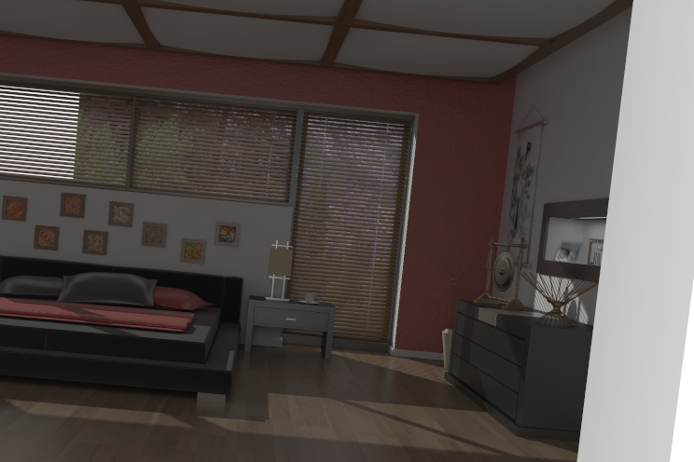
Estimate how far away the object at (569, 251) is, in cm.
580.9
